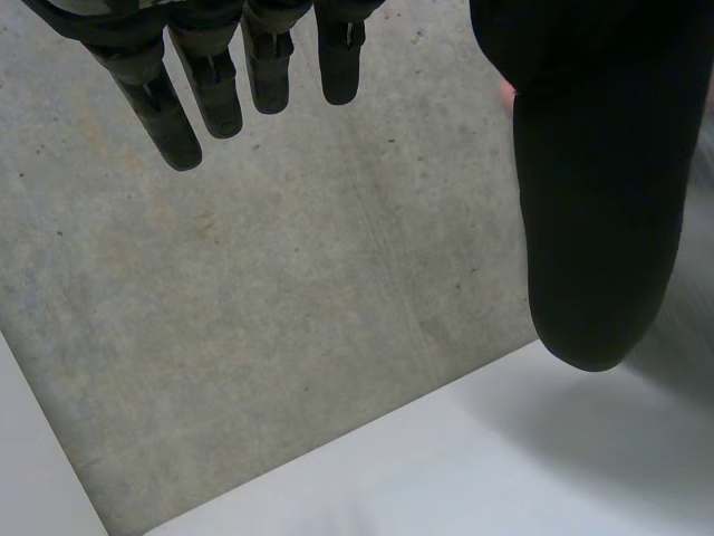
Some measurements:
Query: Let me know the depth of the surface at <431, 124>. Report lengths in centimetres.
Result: 73.8 centimetres
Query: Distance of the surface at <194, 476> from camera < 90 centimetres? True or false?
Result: True
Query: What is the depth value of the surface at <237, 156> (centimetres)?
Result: 67.5 centimetres
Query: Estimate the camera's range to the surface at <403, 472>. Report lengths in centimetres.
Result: 58.2 centimetres
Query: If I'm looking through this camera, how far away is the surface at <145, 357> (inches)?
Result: 26.3 inches
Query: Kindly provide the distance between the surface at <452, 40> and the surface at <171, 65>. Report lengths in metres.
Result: 0.454 metres
